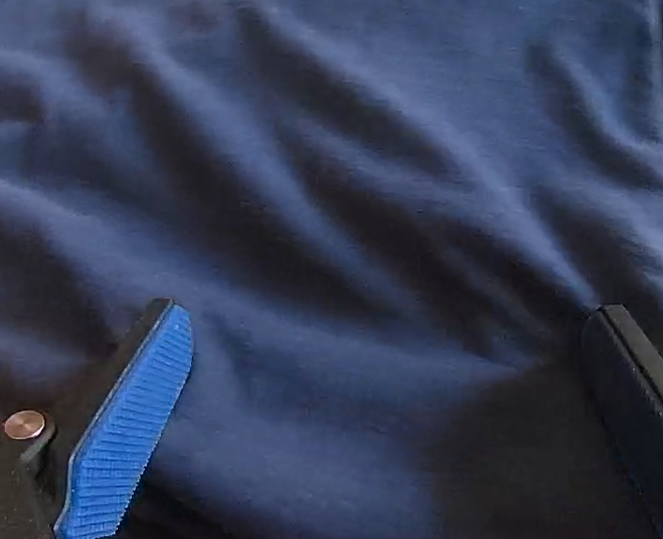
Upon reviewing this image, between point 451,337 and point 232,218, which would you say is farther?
point 232,218

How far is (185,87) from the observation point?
0.566 ft

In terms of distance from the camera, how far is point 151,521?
118 mm

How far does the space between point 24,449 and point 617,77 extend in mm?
172

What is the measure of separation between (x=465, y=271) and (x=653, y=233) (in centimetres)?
4.5

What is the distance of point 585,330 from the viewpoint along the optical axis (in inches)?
4.31

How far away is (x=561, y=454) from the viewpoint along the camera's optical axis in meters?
0.104

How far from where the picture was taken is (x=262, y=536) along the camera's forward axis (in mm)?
103

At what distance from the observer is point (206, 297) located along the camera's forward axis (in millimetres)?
137

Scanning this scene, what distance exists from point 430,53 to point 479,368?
10.0 centimetres

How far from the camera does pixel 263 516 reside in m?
0.103

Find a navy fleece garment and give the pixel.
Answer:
(261, 111)

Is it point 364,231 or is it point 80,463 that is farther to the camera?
point 364,231

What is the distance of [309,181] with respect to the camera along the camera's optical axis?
0.147 metres

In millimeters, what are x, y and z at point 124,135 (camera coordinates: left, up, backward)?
(65, 39, -168)

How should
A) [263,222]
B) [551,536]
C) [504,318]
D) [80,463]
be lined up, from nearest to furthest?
[80,463], [551,536], [504,318], [263,222]

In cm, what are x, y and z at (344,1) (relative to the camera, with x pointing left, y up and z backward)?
(-0.3, 9.0, -18.2)

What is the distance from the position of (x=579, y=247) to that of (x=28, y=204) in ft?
0.487
